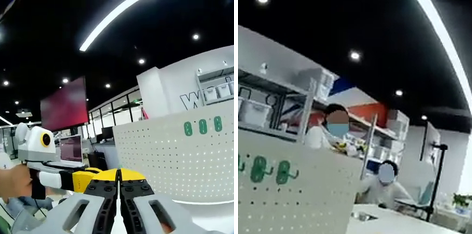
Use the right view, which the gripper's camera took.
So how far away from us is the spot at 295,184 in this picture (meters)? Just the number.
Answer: 0.41
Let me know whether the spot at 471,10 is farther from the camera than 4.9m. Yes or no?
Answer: no
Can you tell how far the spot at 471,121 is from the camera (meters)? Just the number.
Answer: 5.54
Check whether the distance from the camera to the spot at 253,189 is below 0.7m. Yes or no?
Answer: yes
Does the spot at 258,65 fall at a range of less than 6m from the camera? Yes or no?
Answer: yes
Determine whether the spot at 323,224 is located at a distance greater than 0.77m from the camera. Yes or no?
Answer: no
